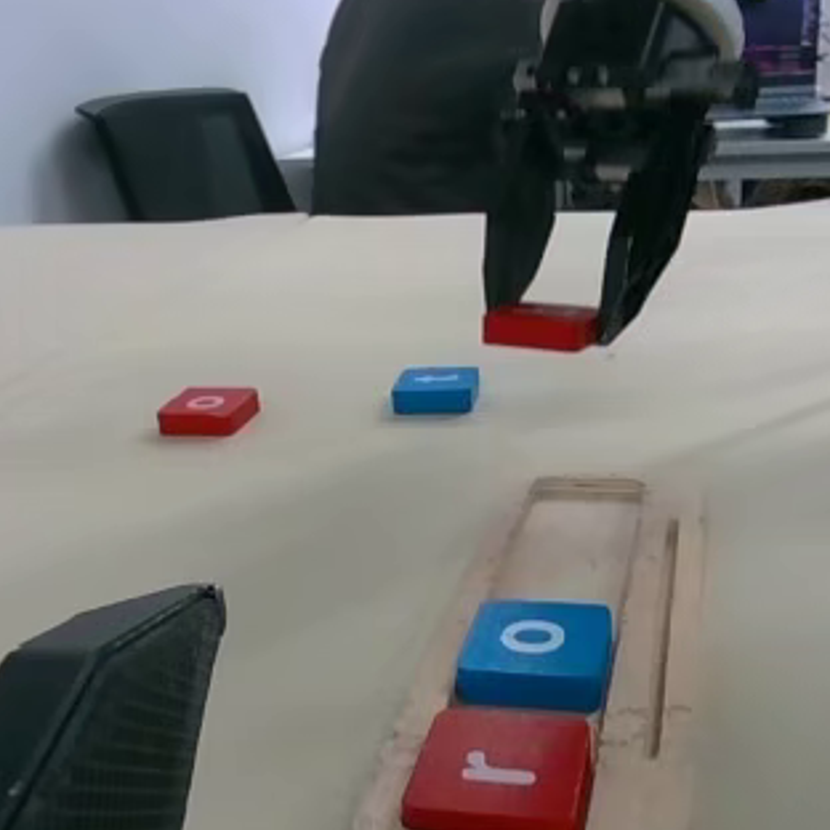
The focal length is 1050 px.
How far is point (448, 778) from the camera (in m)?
0.194
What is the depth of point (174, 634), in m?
0.087
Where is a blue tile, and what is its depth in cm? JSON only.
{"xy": [434, 389], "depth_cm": 39.0}
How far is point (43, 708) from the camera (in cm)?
6.9
